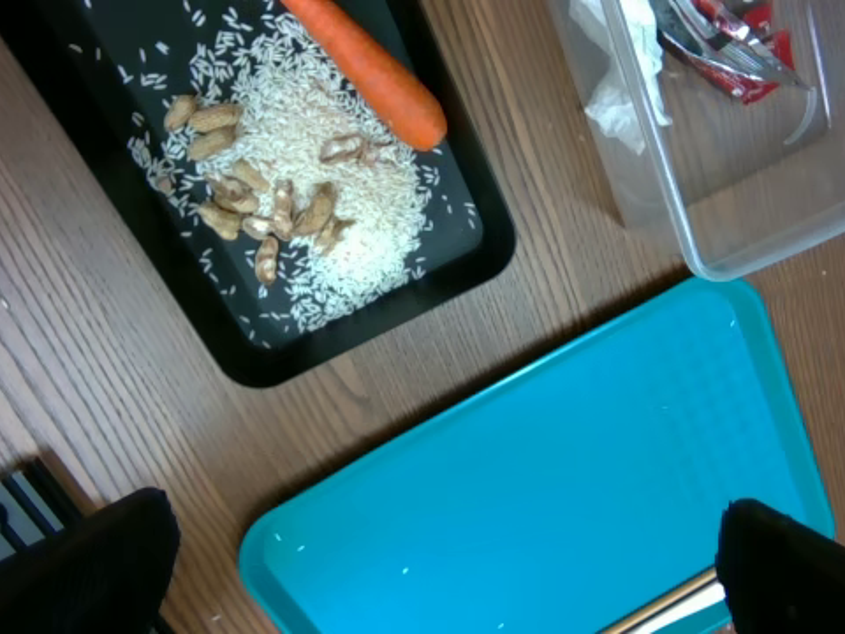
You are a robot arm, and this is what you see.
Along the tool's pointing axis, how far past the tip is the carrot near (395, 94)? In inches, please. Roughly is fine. Around 10 inches.
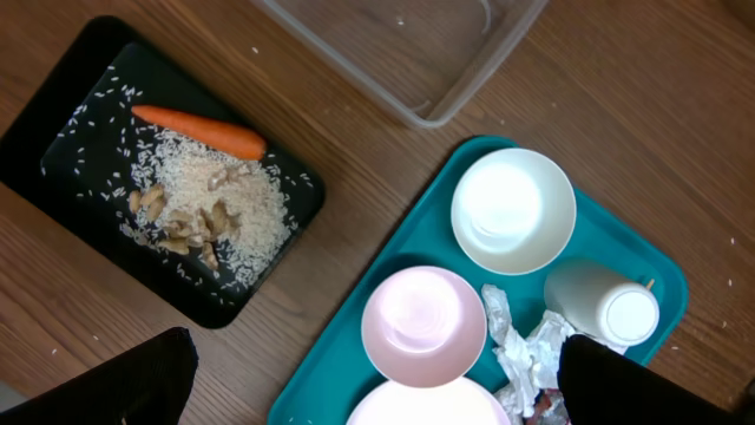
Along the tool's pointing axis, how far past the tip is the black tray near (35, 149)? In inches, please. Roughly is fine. Around 12 inches.
